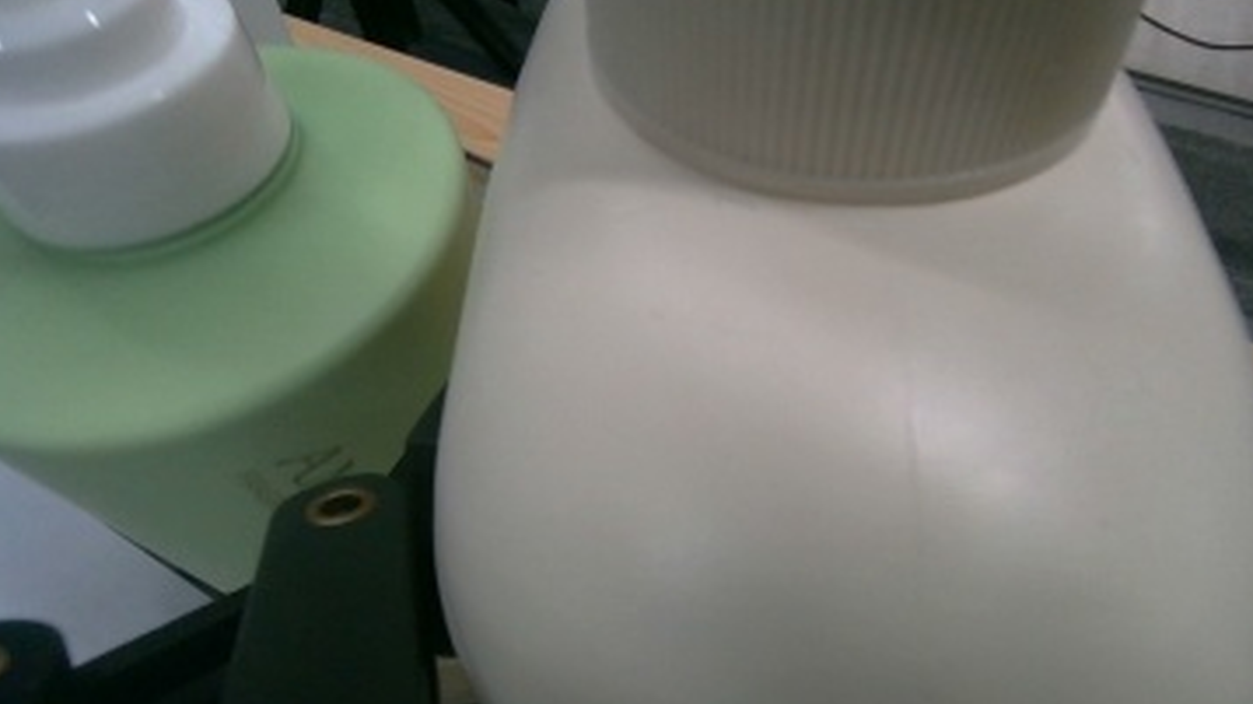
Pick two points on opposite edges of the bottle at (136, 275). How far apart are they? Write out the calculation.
Actual size ≈ 6.0 cm
Opposite edges: (36, 479), (250, 45)
Size in the image = √((250 - 36)² + (479 - 45)²) = 484 px
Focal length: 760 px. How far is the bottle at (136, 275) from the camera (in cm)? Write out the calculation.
Depth = focal length · actual size / size in the image = 760 · 6.0 / 484 = 9.4 cm
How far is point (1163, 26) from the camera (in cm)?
150.3
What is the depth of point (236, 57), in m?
0.095
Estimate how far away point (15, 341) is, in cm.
9.3
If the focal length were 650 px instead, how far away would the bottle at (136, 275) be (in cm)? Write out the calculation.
Depth = focal length · actual size / size in the image = 650 · 6.0 / 484 = 8.1 cm
